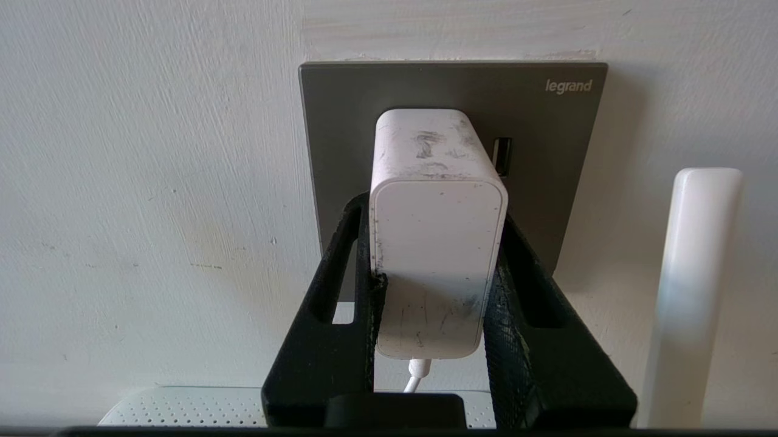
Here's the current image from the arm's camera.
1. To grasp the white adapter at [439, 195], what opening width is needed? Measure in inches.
Somewhere near 1.2in.
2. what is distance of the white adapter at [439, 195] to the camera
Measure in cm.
Around 8.7cm.
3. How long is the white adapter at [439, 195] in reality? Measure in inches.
2.9in or so.
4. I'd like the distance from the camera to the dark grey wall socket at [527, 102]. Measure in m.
Somewhere near 0.121m.
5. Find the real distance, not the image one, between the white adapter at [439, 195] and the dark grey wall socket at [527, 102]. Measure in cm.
They're about 5.6cm apart.
